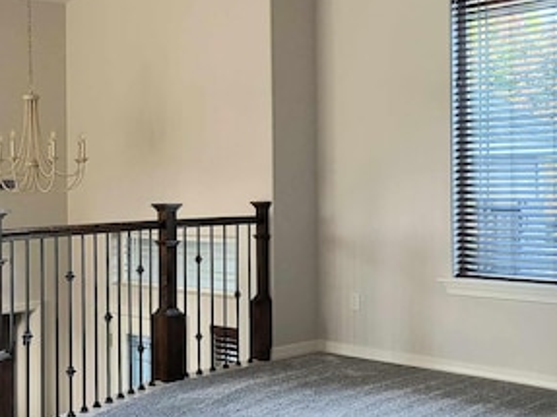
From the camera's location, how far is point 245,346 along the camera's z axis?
19.0 ft

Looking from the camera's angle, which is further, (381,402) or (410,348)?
(410,348)

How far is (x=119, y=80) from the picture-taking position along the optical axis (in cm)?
670

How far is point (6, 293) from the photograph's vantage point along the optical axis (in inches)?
264

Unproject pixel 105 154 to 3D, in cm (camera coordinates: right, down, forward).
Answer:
(-137, -43, 686)

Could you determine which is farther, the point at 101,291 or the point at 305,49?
the point at 101,291

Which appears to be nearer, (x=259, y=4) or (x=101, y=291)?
(x=259, y=4)

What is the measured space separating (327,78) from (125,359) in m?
2.75

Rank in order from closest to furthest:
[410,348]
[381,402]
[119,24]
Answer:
1. [381,402]
2. [410,348]
3. [119,24]

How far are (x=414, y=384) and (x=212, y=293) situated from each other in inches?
63.5

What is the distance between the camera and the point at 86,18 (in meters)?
6.99

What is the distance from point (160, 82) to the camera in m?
6.31

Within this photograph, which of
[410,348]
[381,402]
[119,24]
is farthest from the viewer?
[119,24]

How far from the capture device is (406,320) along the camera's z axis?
529 cm

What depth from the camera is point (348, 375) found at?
16.2ft

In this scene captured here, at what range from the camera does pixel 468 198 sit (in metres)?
5.04

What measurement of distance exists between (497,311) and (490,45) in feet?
5.01

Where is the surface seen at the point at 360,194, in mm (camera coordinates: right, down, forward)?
(526, -88, 5504)

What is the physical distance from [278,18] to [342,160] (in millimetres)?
1002

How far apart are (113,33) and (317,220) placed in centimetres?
234

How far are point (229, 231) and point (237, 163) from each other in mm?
477

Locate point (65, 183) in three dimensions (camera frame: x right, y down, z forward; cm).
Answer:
(-177, -21, 720)

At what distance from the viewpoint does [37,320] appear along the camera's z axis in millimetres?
7078
